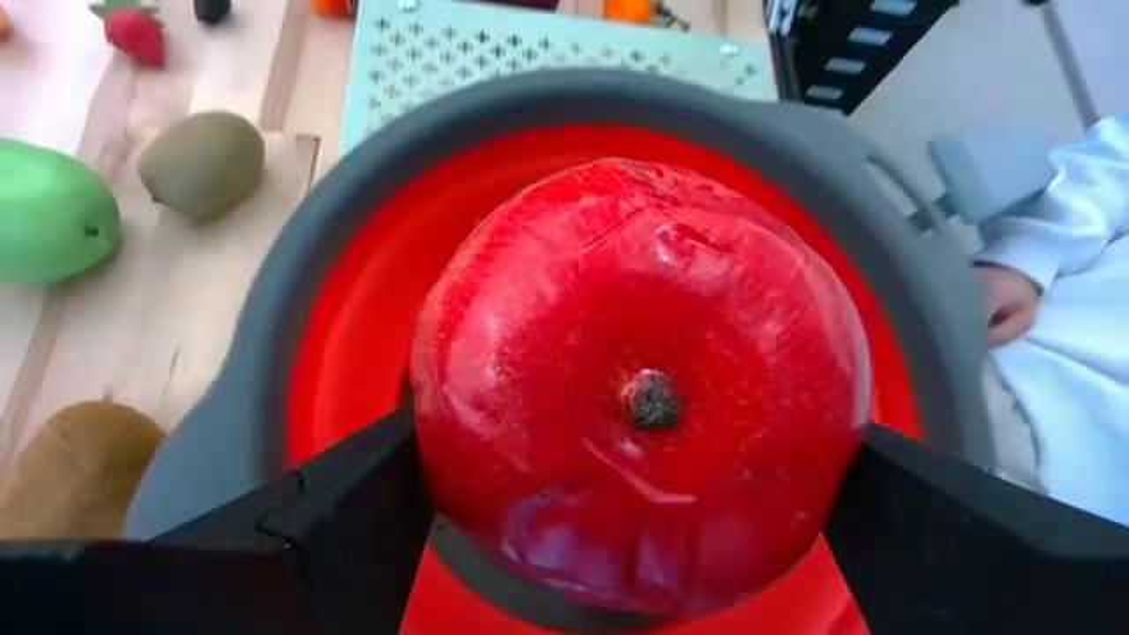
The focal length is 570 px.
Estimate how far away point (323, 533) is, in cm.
6.4
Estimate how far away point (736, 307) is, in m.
0.077
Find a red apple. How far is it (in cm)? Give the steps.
Position in the image: (639, 381)
Endpoints: (437, 287), (834, 486)
Span in the image = sqrt((834 - 437)^2 + (486 - 287)^2) = 444 px
True span: about 6.5 cm
Distance from the camera = focal length * true span / span in the image = 570 * 6.5 / 444 = 8.3 cm
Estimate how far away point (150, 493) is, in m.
0.119
